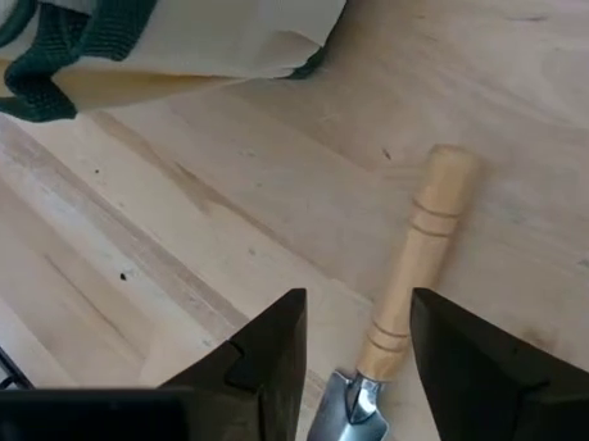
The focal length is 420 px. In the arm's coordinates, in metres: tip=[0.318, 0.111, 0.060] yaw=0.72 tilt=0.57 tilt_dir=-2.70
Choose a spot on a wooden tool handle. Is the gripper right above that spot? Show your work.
Wooden tool handle: at (440, 199)
Going straight down, the gripper lands at: (409, 266)
Error right in the image ~ 0.009 m
Error up in the image ~ 0.024 m
Image right, in the arm's axes = (cos(yaw), sin(yaw)) = (cos(0.72), sin(0.72)) = (0.752, 0.659)
Image up, in the arm's axes = (-sin(yaw), cos(yaw)) = (-0.659, 0.752)
Move = error right * image right + error up * image up = 0.009 * (0.752, 0.659) + 0.024 * (-0.659, 0.752) = (-0.009, 0.024) m
New position = tip + move = (0.318, 0.111) + (-0.009, 0.024) = (0.309, 0.135) m
Distance to move = sqrt((-0.009)**2 + 0.024**2) = 0.026 m
Lined up (within 0.02 m)? 0.026 >= 0.02, so no
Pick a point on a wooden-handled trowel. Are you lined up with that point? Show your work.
Wooden-handled trowel: at (349, 427)
Going straight down, the gripper lands at: (409, 266)
Error right in the image ~ -0.025 m
Error up in the image ~ -0.079 m
Image right, in the arm's axes = (cos(yaw), sin(yaw)) = (cos(0.72), sin(0.72)) = (0.752, 0.659)
Image up, in the arm's axes = (-sin(yaw), cos(yaw)) = (-0.659, 0.752)
Move = error right * image right + error up * image up = -0.025 * (0.752, 0.659) + (-0.079) * (-0.659, 0.752) = (0.033, -0.076) m
New position = tip + move = (0.318, 0.111) + (0.033, -0.076) = (0.351, 0.035) m
Distance to move = sqrt(0.033**2 + (-0.076)**2) = 0.083 m
Lined up (within 0.02 m)? 0.083 >= 0.02, so no
